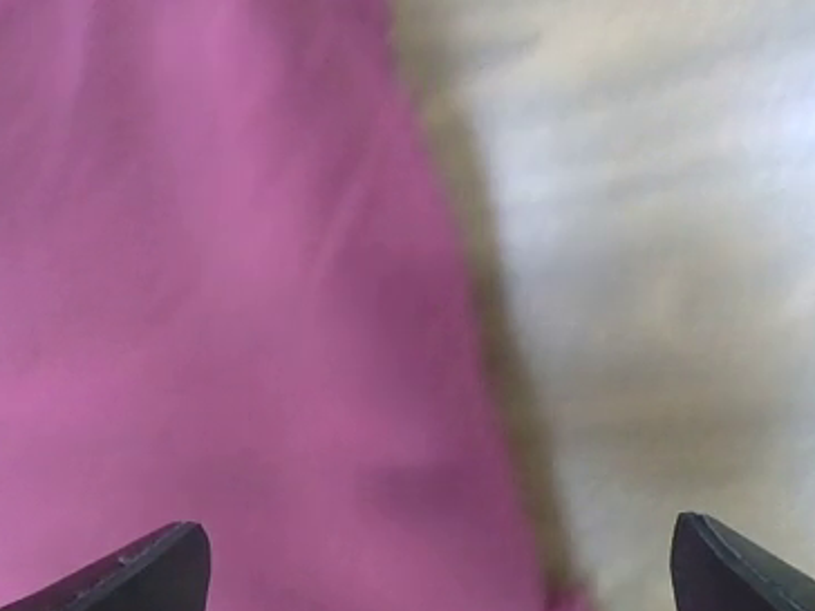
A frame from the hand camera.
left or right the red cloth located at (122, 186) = left
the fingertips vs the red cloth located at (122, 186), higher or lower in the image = lower
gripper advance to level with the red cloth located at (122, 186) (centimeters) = 11.0
